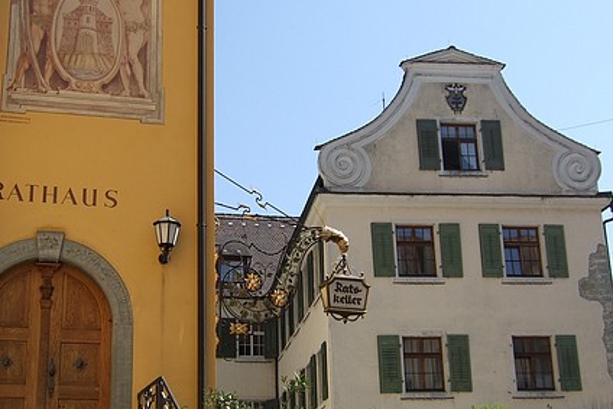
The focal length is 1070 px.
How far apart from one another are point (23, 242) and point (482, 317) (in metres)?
16.1

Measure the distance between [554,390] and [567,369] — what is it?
618mm

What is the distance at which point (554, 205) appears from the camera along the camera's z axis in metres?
26.8

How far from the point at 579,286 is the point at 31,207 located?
17723mm

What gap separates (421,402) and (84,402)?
1445 centimetres

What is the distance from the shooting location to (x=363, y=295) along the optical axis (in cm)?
1279

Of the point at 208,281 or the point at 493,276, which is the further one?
the point at 493,276

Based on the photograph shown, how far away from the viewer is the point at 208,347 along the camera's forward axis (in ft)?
38.3

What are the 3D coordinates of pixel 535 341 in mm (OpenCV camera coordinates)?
(5508, 3306, 25949)

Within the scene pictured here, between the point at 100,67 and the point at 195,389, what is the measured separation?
3.93 meters

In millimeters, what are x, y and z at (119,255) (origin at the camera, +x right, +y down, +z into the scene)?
(-2088, 565, 11827)

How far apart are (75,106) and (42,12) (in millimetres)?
1246

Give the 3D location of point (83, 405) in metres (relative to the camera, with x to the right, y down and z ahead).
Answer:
(-2.41, 2.17, 11.41)

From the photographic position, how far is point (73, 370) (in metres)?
11.5

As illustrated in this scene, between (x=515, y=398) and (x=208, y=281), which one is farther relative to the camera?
(x=515, y=398)

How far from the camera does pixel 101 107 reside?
483 inches

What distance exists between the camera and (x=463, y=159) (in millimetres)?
27219

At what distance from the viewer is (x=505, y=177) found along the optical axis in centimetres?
2709

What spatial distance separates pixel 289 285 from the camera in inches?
566

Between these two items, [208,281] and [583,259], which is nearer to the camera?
[208,281]

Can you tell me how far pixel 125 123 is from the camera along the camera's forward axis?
40.4ft
